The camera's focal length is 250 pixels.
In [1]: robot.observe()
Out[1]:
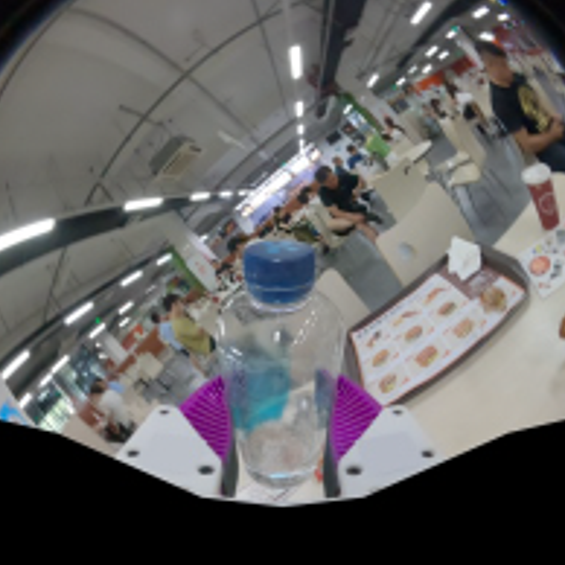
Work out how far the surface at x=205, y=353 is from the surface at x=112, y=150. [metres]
3.35 m.
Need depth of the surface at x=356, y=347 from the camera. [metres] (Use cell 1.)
0.57 m.
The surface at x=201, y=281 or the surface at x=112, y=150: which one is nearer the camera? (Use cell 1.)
The surface at x=112, y=150.
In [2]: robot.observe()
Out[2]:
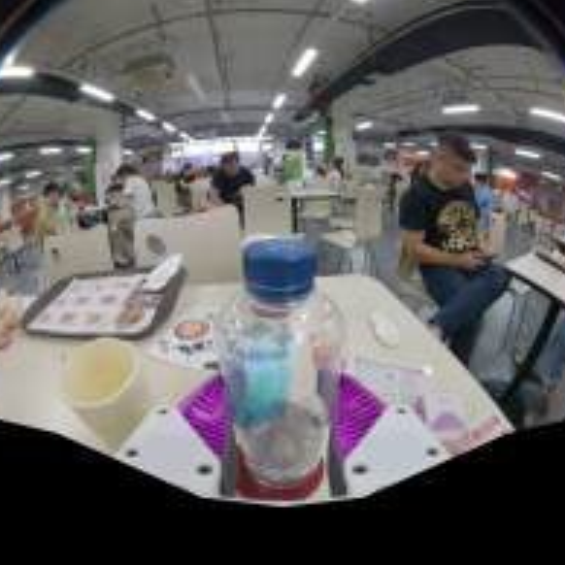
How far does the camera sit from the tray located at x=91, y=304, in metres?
0.43 m.
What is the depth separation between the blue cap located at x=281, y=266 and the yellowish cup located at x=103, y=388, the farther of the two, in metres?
0.12 m.
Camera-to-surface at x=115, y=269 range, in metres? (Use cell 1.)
5.76 m.
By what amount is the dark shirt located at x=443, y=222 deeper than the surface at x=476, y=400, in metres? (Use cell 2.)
0.72 m.
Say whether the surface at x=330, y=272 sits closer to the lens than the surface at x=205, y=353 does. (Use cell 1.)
Yes.
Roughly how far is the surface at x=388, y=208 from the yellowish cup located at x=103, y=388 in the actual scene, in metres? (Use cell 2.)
6.68 m.
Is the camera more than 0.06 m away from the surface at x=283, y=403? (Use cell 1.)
Yes.
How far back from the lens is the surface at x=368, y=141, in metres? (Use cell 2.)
6.50 m.
